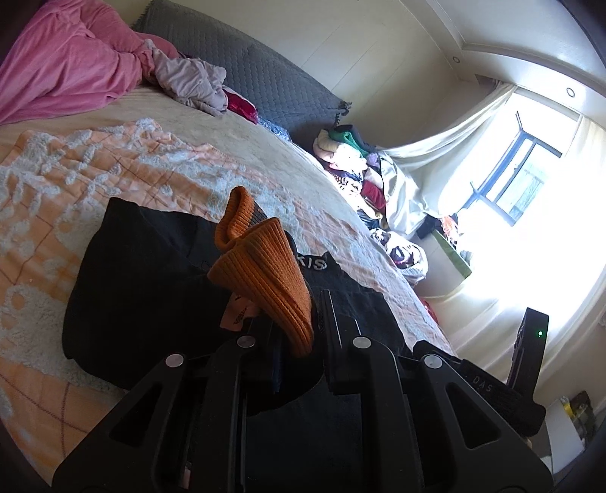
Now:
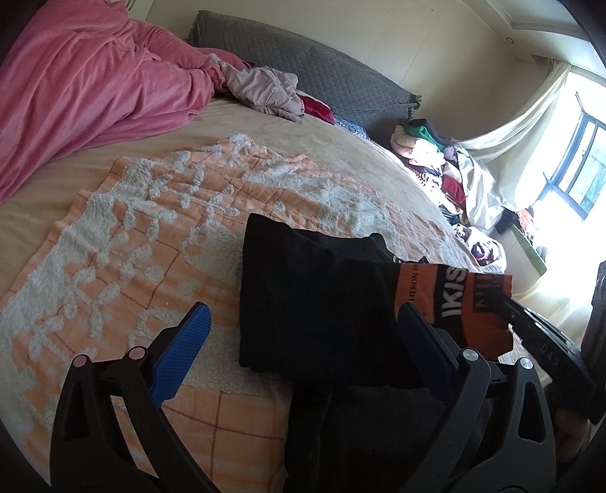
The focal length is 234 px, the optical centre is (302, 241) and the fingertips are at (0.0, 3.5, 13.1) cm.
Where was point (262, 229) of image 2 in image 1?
[117, 210]
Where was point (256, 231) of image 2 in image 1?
[112, 211]
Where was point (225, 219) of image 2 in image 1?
[104, 197]
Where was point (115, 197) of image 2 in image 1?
[11, 170]
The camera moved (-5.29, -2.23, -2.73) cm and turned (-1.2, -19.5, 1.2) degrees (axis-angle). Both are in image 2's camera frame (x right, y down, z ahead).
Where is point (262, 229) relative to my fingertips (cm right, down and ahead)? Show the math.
Match in image 1: (117, 210)
Lens distortion: too large to triangulate
Estimated depth: about 22.8 cm
Right of the camera = (x - centre x) * depth / focal length = (262 - 302) * 22.8 / 234 = -3.9 cm
Down from the camera = (y - centre y) * depth / focal length = (229 - 241) * 22.8 / 234 = -1.2 cm
From the fingertips = (right, down, depth) - fingertips = (-3.9, -1.2, 22.8) - (0.0, 3.5, 13.1) = (-3.9, -4.7, 9.7) cm
Between the fingers? no
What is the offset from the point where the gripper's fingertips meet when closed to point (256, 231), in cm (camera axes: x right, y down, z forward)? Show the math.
Match in image 1: (112, 211)
Lens distortion: too large to triangulate
Estimated depth: about 22.7 cm
Right of the camera = (x - centre x) * depth / focal length = (256 - 302) * 22.7 / 234 = -4.5 cm
Down from the camera = (y - centre y) * depth / focal length = (231 - 241) * 22.7 / 234 = -1.0 cm
From the fingertips = (right, down, depth) - fingertips = (-4.5, -1.0, 22.7) - (0.0, 3.5, 13.1) = (-4.5, -4.5, 9.6) cm
Between the fingers? no
